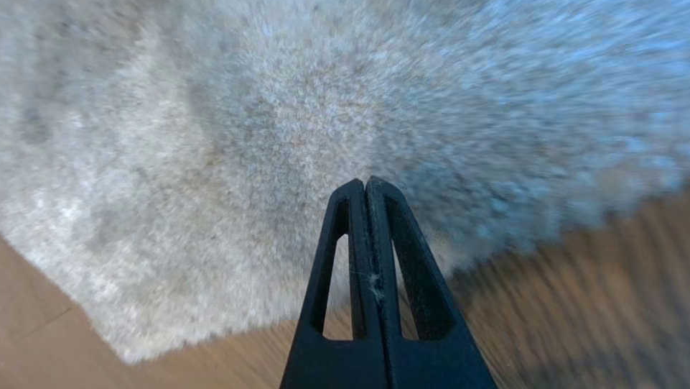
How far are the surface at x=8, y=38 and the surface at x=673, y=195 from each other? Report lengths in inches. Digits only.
10.0
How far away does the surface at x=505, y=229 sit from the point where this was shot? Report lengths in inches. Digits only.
5.9
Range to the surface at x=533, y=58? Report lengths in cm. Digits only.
12.3
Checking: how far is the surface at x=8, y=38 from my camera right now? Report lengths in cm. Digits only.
19.7
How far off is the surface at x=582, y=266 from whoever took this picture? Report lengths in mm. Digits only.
151
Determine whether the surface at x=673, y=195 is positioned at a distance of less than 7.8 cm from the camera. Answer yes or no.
no
